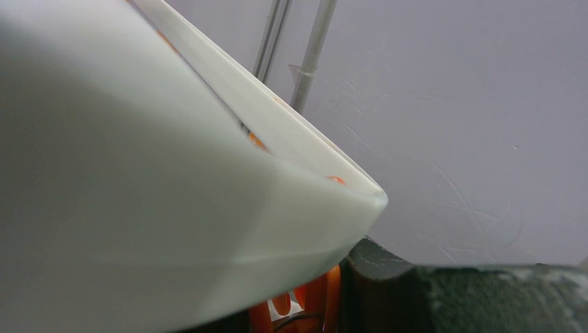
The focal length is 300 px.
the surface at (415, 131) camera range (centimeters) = 55.2
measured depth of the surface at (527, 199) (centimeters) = 47.4
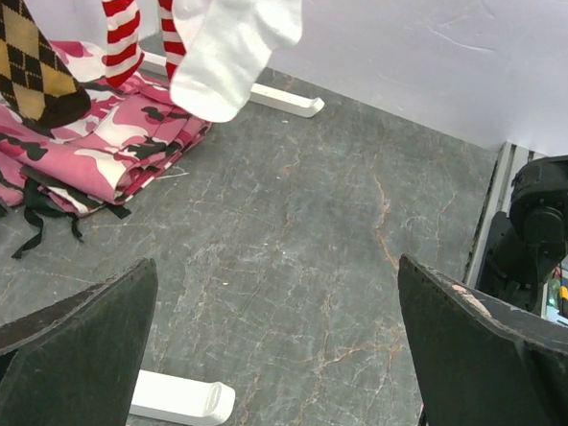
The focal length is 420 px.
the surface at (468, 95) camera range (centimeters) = 70.1
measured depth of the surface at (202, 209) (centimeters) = 51.5
